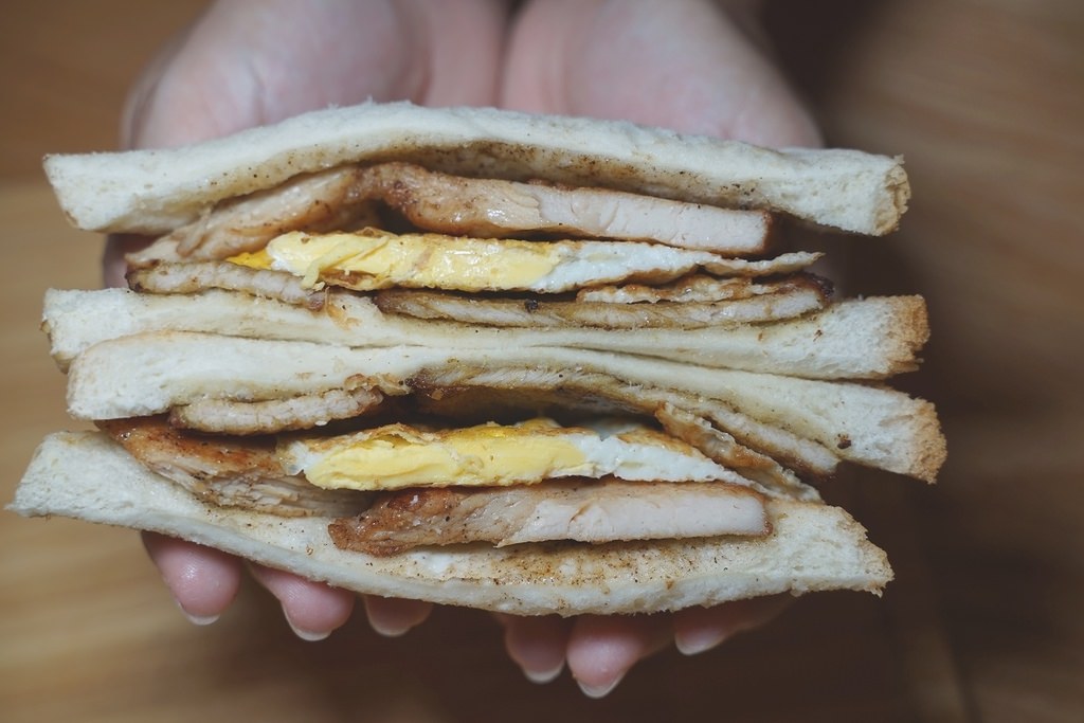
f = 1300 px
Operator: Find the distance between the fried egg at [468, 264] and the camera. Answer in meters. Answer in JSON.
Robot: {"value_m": 0.186}
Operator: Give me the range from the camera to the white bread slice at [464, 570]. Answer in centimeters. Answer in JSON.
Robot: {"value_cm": 19.3}
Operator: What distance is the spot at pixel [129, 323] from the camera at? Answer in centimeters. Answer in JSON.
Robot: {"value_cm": 18.4}
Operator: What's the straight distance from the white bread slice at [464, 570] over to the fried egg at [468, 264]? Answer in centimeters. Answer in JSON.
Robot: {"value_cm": 4.5}
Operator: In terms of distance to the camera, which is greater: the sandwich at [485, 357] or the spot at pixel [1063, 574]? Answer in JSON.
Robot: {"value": "spot at pixel [1063, 574]"}
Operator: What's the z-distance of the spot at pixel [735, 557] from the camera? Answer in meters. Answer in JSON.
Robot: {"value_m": 0.195}
